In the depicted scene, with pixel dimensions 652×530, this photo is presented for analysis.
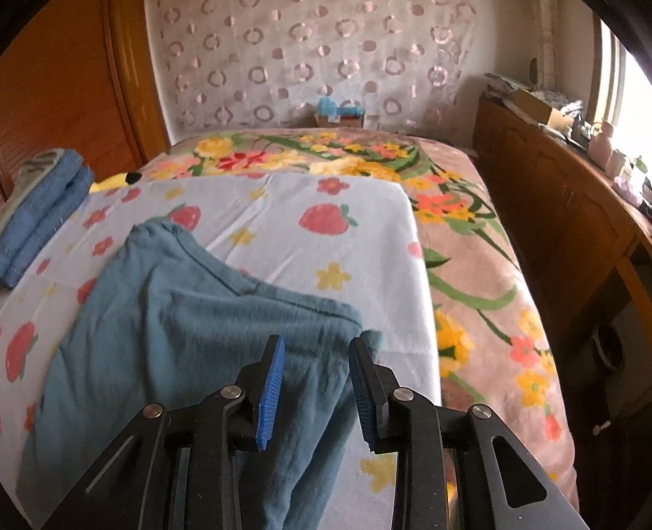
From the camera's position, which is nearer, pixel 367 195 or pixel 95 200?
pixel 367 195

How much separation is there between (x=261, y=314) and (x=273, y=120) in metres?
1.97

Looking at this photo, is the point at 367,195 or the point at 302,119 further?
the point at 302,119

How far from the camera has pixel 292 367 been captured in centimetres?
13.2

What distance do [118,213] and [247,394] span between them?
1.132 feet

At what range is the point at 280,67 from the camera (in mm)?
1446

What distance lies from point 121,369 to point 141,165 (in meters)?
1.37

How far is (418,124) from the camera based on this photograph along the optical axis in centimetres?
160.4

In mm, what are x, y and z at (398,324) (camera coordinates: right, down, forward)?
(47, 38, 165)

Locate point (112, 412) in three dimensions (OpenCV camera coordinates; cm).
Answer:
(-13.4, 9.1, 10.5)

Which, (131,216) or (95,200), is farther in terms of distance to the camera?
(95,200)

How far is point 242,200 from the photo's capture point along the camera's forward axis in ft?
0.88

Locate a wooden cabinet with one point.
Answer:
(559, 213)

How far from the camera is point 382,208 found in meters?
0.26

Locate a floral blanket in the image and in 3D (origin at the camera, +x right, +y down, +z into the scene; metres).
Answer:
[486,265], at (0.386, -0.002, 0.553)

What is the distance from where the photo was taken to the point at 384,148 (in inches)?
40.93

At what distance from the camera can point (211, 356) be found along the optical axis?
0.440 feet

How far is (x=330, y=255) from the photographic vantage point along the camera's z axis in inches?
8.27

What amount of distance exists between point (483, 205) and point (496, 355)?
1.778 feet
